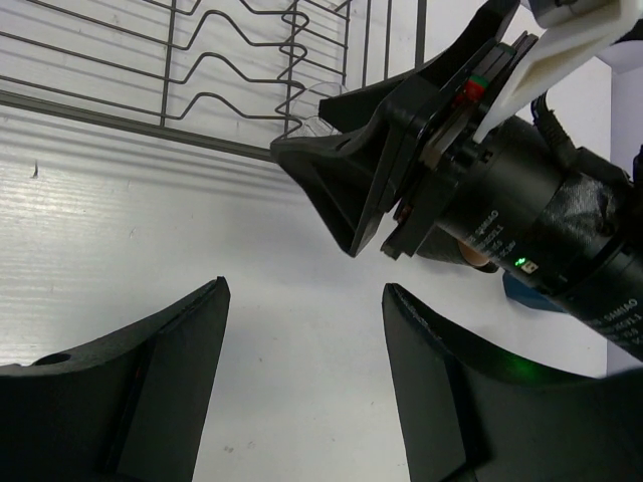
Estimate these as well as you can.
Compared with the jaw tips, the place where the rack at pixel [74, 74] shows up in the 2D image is higher.
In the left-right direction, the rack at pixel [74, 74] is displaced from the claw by 189mm to the left.
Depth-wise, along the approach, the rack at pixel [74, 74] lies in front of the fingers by 211mm.
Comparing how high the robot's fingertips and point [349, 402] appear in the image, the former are higher.
